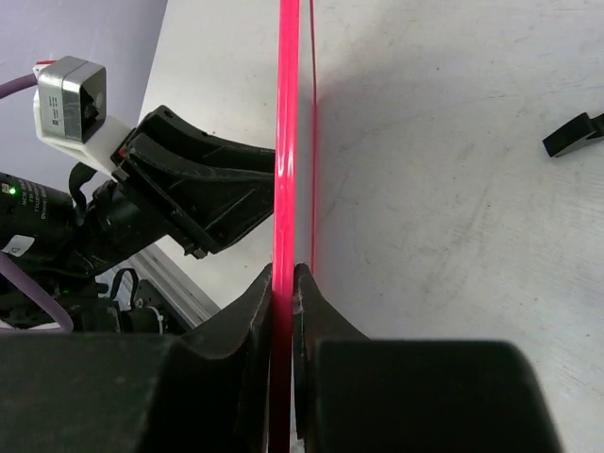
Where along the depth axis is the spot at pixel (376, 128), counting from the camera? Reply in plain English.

The spot at pixel (376, 128) appears at a camera distance of 13.7 in.

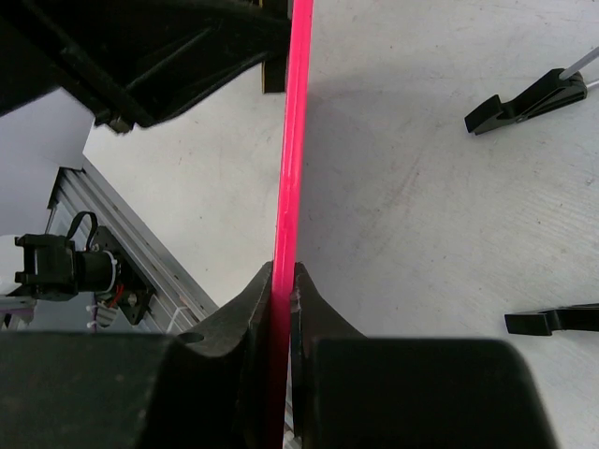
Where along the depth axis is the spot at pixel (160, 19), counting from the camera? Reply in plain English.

The spot at pixel (160, 19) appears at a camera distance of 6.0 in.

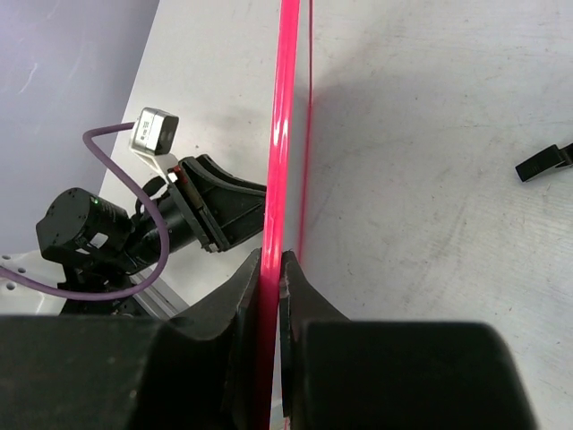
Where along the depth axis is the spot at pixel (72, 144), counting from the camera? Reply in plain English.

The spot at pixel (72, 144) appears at a camera distance of 26.2 in.

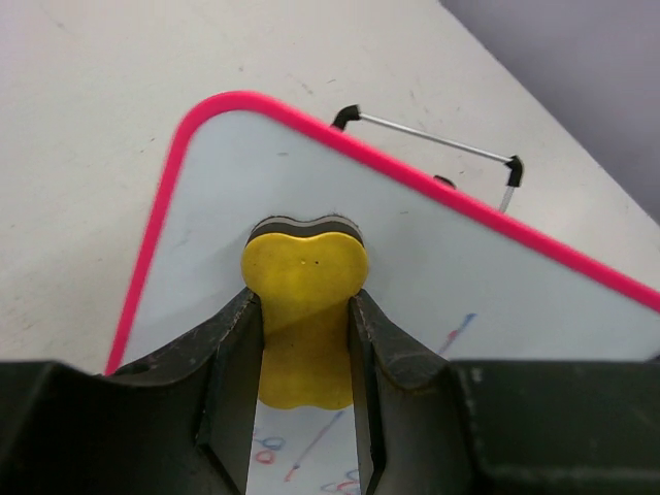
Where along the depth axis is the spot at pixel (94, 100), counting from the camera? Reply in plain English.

The spot at pixel (94, 100) appears at a camera distance of 13.9 in.

